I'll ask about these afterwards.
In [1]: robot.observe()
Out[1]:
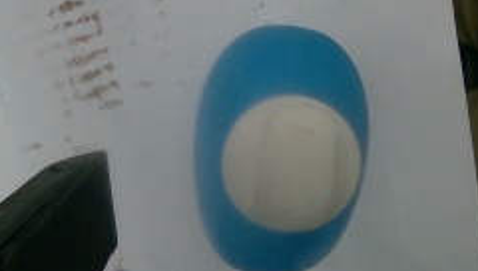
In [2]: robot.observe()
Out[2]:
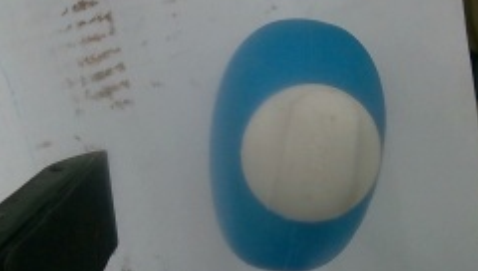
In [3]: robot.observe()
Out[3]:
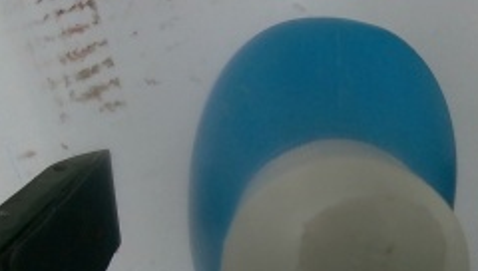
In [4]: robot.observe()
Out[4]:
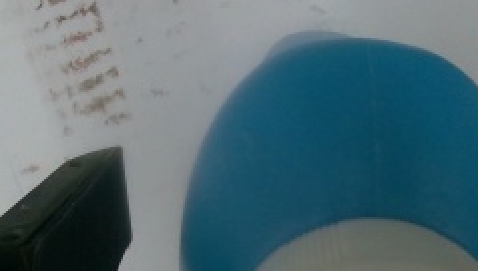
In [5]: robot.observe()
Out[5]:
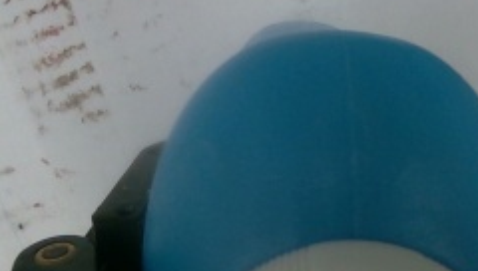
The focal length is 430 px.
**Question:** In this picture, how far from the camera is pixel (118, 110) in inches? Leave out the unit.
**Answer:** 8.7

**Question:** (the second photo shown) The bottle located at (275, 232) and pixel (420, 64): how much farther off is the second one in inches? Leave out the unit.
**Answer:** 6.4

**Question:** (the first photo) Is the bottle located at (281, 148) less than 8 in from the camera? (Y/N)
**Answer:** Y

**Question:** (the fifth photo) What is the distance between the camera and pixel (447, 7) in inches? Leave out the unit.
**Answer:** 7.8

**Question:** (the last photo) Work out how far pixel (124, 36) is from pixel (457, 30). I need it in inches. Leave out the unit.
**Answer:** 6.3

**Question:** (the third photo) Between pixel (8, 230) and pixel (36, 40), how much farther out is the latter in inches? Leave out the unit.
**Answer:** 7.0

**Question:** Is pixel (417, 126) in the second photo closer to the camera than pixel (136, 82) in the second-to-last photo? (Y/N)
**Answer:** N

